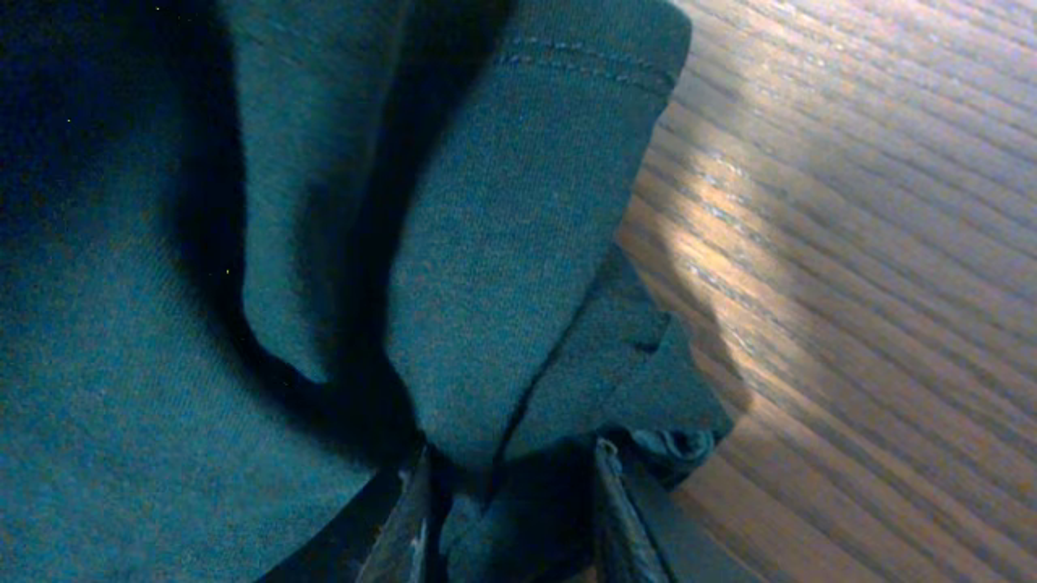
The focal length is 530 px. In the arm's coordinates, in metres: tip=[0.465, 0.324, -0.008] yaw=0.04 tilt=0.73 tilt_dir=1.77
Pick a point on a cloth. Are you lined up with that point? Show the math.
Cloth: pixel (318, 285)
Spot straight below the gripper: (512, 482)
Error right in the picture ≈ -0.037 m
Error up in the picture ≈ 0.035 m
Picture right, in the arm's axes = (cos(yaw), sin(yaw)) = (cos(0.04), sin(0.04)) = (0.999, 0.040)
Picture up, in the arm's axes = (-sin(yaw), cos(yaw)) = (-0.040, 0.999)
Move = error right · picture right + error up · picture up = -0.037 · (0.999, 0.040) + 0.035 · (-0.040, 0.999) = (-0.038, 0.033) m
Goal = tip + move = (0.465, 0.324) + (-0.038, 0.033) = (0.427, 0.357) m
Length of the move = √((-0.038)² + 0.033²) = 0.050 m
Lined up (within 0.02 m)? 0.050 ≥ 0.02, so no
